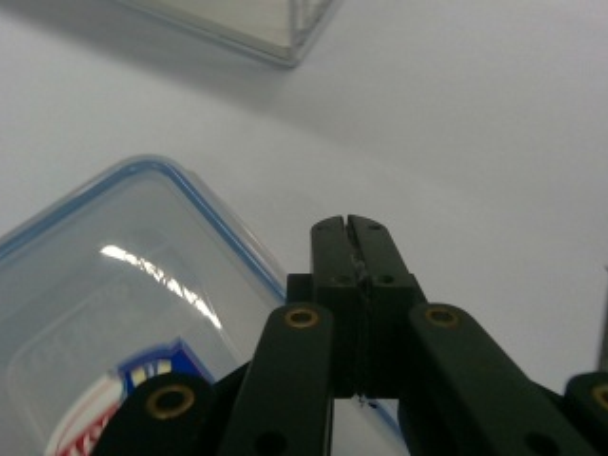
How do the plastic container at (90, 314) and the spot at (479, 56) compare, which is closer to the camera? The plastic container at (90, 314)
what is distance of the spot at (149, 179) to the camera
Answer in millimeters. 240 mm
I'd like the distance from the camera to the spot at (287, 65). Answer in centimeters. 27.0 cm
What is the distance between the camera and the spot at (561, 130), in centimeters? 25.8 cm
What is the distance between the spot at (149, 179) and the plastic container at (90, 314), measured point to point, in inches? 3.2 in
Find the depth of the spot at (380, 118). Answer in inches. 10.1 in
